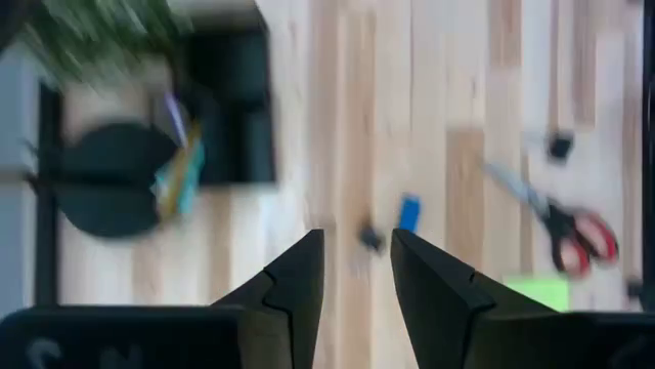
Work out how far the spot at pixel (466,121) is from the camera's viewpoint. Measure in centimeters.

40.6 centimeters

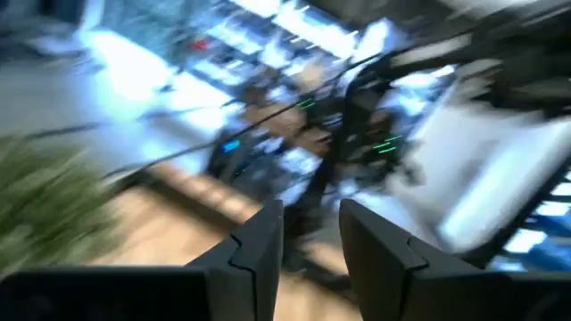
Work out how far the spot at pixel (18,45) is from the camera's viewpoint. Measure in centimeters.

298.9 centimeters

